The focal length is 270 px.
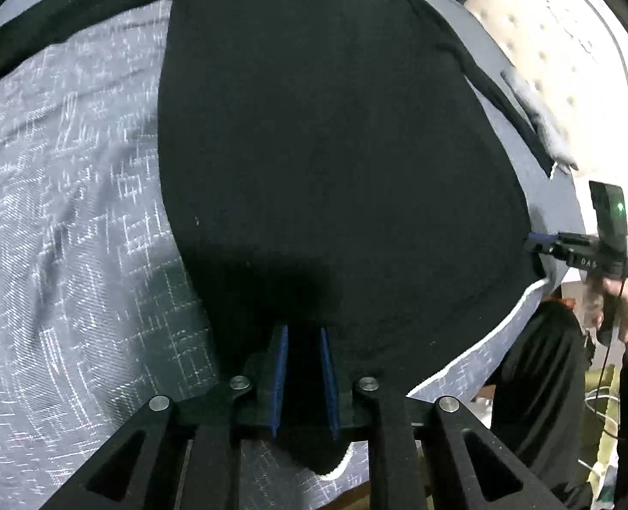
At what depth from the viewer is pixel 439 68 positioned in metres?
0.263

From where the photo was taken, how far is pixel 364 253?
0.470ft

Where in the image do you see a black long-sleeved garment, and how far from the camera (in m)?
(337, 141), 0.153 m

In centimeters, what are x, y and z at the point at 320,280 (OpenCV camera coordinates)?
(0.3, 1.2, 12.9)

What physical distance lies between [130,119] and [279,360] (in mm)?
146

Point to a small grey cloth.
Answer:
(538,124)

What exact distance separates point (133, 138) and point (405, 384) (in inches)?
8.16

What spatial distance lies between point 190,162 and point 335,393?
11.9 cm

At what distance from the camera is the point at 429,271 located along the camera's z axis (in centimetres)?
16.3

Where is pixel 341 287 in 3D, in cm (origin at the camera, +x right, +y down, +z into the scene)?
(1.4, 1.6, 13.3)

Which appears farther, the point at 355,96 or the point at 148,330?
the point at 355,96

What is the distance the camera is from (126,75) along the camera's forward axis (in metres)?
0.109

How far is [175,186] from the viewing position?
109 millimetres

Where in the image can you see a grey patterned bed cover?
(66, 227)

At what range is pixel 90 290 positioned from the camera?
0.082m

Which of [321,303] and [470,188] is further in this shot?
[470,188]

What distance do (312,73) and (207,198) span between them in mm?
123

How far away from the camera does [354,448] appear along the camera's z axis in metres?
0.124

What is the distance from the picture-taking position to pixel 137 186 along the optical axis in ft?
0.330

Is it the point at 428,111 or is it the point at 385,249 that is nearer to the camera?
the point at 385,249
